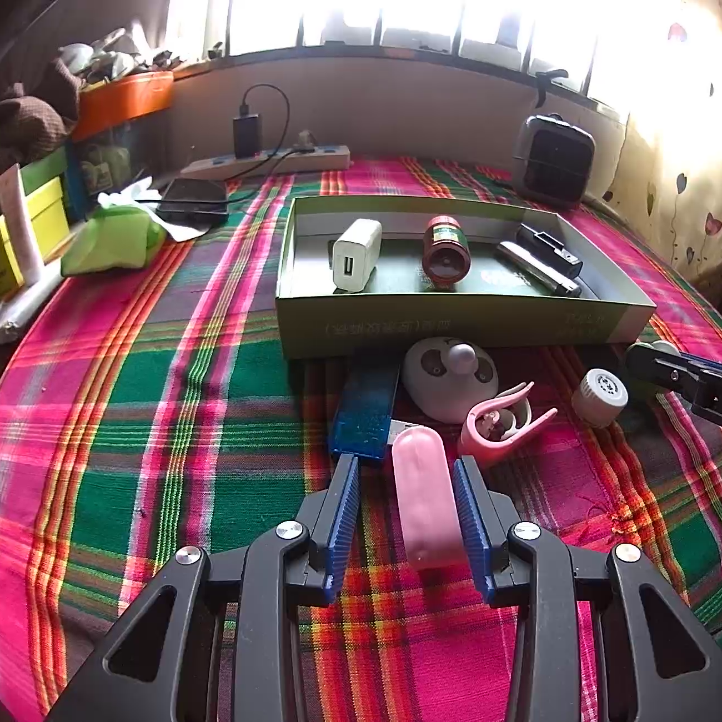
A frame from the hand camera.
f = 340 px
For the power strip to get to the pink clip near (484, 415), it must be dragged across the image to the right.
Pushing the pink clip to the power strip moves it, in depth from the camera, farther
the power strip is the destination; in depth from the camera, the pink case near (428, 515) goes farther
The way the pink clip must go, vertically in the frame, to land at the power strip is up.
